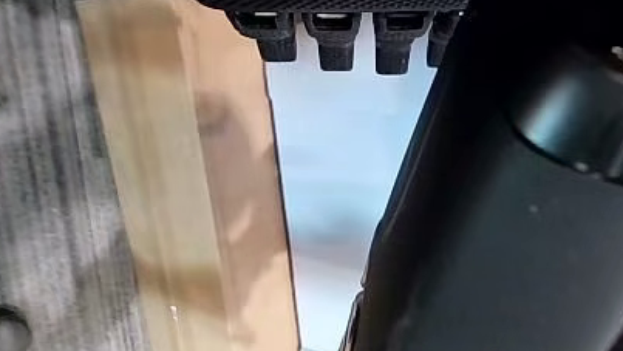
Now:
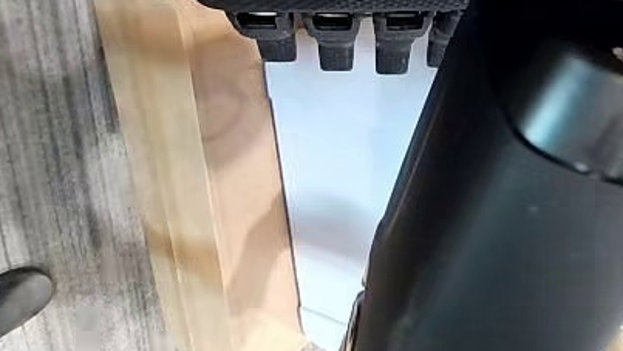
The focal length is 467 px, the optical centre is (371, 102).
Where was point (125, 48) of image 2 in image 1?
[114, 58]
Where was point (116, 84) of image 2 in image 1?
[103, 100]
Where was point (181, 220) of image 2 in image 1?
[177, 249]
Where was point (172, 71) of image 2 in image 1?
[167, 81]
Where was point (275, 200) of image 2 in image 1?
[282, 223]
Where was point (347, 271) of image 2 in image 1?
hidden
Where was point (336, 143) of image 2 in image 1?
[351, 151]
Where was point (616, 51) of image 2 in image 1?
on the gripper
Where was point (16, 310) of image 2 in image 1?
out of view
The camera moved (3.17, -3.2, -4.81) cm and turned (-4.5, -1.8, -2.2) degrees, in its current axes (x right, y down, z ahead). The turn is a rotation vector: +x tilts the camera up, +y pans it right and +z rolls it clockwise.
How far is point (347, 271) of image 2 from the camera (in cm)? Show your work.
Match in image 1: hidden, so can't triangulate
Estimated depth ≈ 54.3 cm
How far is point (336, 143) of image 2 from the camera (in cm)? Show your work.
Match in image 1: (351, 151)
Lens distortion: small
With the camera's turn undone = (351, 151) rotated by (4.5, 1.8, 2.2) degrees = (365, 114)
Disparity in x = 365 − 336 = 29 px
Pixels from centre = 365 − 371 = -6 px
Depth = (focal length × move right − pixels from centre × move ahead) ÷ disparity = (467 × 3.17 − (-6) × (-4.81)) ÷ 29 = (1480.39 − 28.86) ÷ 29 = 1451.53 ÷ 29 = 50.1 cm
